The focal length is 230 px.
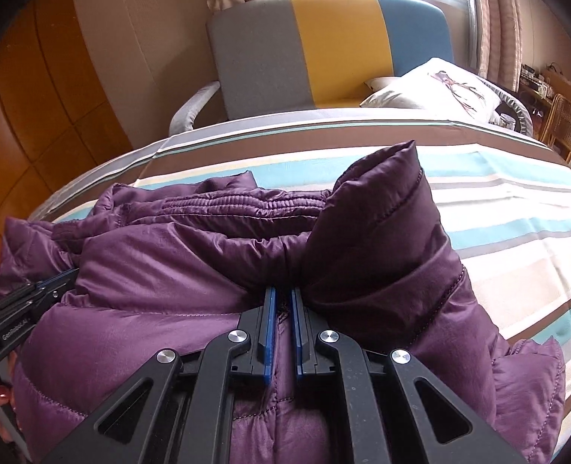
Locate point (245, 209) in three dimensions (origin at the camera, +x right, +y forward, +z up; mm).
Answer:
(-23, 133, 13)

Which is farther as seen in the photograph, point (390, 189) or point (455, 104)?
point (455, 104)

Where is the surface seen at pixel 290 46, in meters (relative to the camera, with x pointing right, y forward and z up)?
(0.022, 0.696, 0.736)

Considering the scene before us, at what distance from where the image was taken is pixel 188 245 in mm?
125

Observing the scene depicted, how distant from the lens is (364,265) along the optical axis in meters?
0.087

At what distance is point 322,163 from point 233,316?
0.523ft

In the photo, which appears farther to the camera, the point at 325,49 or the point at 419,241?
the point at 325,49

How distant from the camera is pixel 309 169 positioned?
8.11 inches

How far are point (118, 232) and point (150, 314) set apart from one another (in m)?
0.068

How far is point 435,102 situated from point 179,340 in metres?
0.666

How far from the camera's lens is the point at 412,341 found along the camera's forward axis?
0.081m

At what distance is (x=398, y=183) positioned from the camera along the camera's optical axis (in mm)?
80

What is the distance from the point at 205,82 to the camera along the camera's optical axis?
1.048m

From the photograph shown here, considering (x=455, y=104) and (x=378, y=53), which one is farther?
(x=378, y=53)

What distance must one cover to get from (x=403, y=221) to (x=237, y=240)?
0.082 meters

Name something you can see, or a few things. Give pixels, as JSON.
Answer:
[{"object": "wooden wardrobe", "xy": [41, 98]}]

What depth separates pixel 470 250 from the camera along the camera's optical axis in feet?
0.405

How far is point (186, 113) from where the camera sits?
1.788ft
